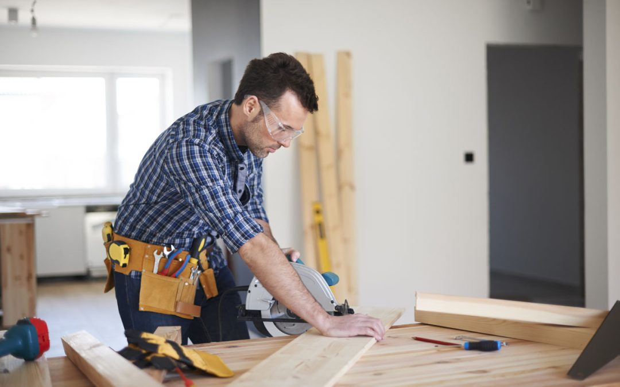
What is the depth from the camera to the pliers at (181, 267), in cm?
208.6
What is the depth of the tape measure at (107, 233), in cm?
224.8
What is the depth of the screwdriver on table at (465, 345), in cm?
161.6
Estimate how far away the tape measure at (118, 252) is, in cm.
210.0
